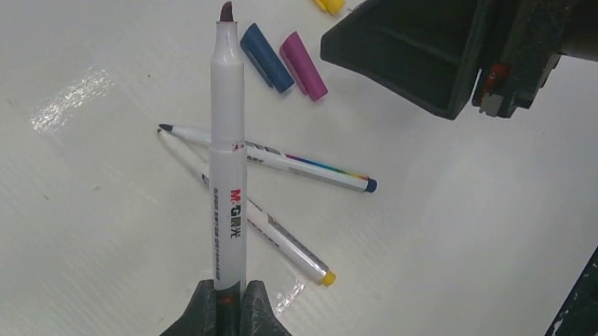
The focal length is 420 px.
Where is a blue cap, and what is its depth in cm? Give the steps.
Position in the image: (256, 45)
Edges: (245, 31), (285, 90)
Span in the image = sqrt((285 - 245)^2 + (90 - 31)^2) = 71 px
True span: about 4.0 cm
Distance = focal length * true span / span in the image = 420 * 4.0 / 71 = 23.7 cm
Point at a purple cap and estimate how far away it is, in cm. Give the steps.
Position in the image: (294, 54)
Edges: (286, 39), (318, 99)
Span in the image = sqrt((318 - 286)^2 + (99 - 39)^2) = 68 px
True span: about 4.0 cm
Distance = focal length * true span / span in the image = 420 * 4.0 / 68 = 24.7 cm
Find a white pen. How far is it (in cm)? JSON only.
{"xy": [266, 156], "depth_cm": 23.8}
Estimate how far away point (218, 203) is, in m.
0.111
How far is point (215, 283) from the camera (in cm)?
12.7
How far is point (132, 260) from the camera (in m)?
0.214
